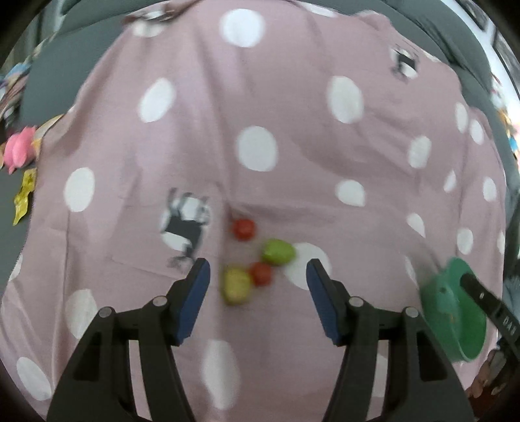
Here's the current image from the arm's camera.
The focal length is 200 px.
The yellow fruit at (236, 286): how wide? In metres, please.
roughly 0.034 metres
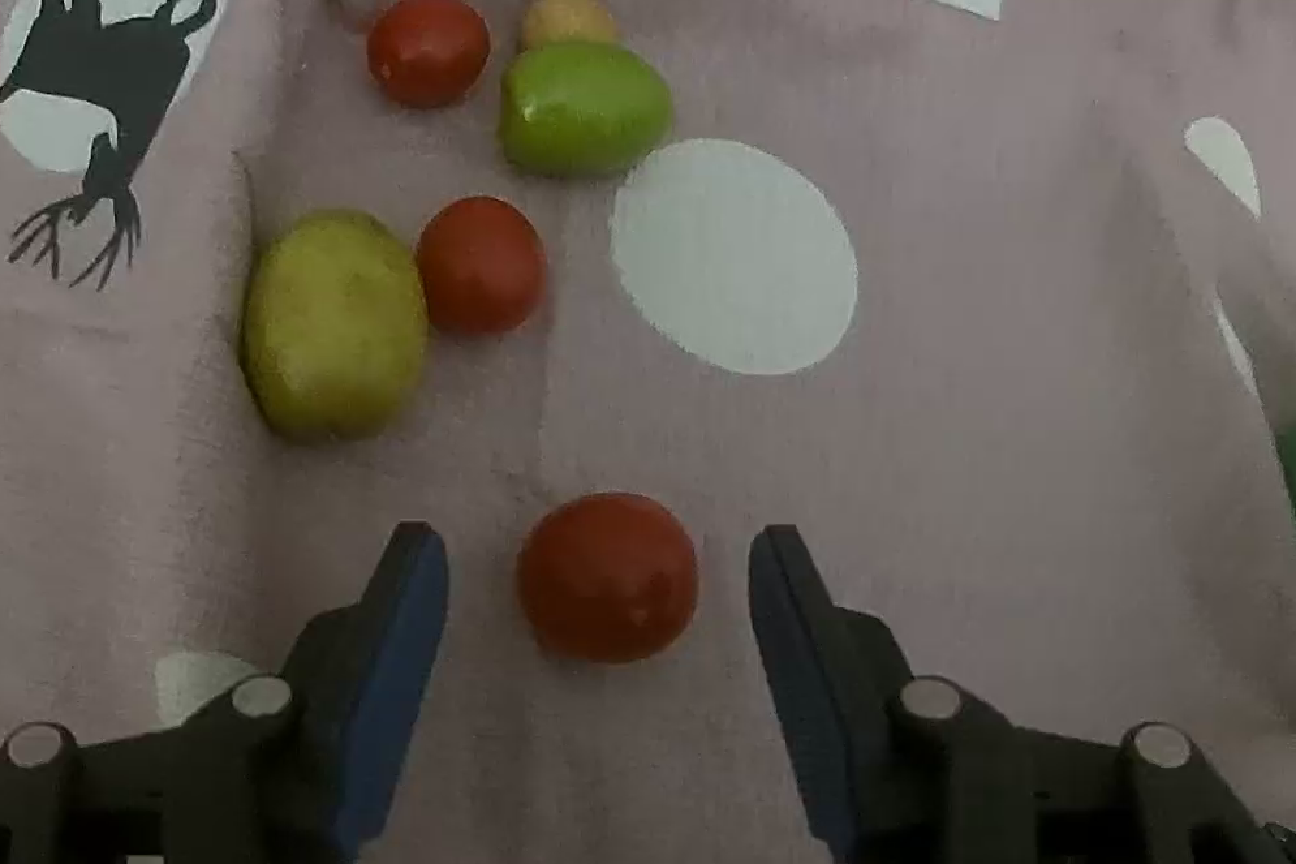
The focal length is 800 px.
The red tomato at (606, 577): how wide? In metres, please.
roughly 0.031 metres
